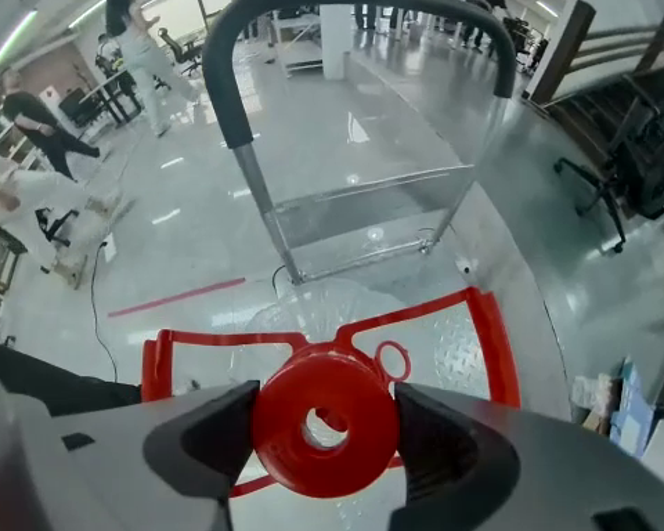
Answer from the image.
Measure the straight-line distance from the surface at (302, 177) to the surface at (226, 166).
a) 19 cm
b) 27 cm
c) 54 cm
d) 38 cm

c

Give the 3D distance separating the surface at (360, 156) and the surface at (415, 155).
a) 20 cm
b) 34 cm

b

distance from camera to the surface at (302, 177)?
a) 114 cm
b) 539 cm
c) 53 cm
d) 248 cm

a

